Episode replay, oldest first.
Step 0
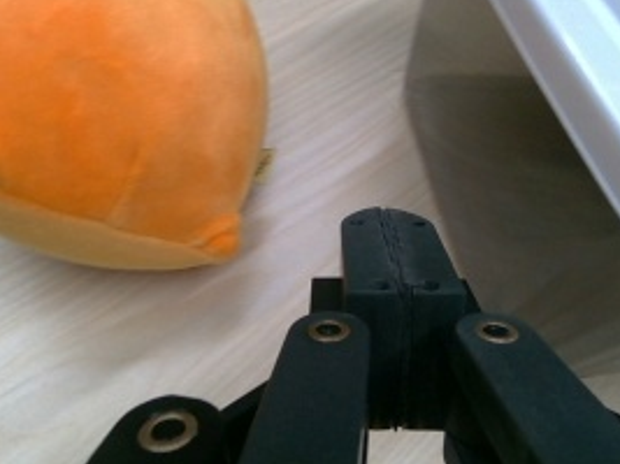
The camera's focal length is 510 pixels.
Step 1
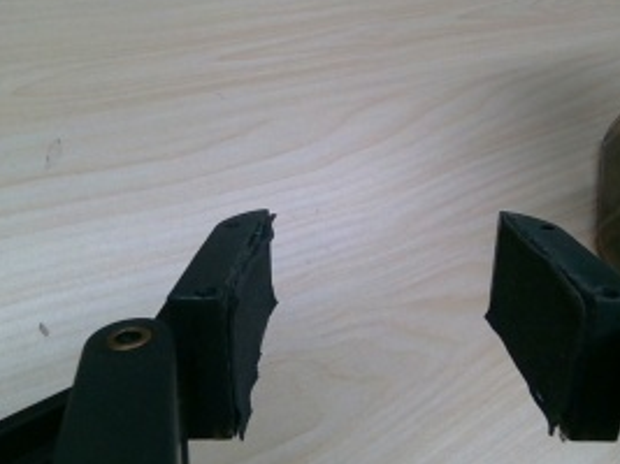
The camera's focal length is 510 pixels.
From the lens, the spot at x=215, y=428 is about 0.081 meters away.
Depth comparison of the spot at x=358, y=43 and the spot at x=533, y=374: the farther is the spot at x=358, y=43.
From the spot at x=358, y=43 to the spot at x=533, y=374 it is 0.266 meters.
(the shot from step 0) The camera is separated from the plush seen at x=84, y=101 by 0.156 meters.
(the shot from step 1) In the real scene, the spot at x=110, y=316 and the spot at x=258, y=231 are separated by 0.126 meters, point to point.
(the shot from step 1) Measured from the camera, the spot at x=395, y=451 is 0.196 meters away.
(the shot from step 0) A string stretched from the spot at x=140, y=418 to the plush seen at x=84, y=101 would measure 0.122 meters.
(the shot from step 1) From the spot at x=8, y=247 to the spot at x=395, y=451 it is 0.173 meters.
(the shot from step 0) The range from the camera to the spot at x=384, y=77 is 0.311 meters.
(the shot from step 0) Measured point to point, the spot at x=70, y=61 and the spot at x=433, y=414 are 0.142 meters apart.
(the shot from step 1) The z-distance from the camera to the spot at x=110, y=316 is 0.200 meters.
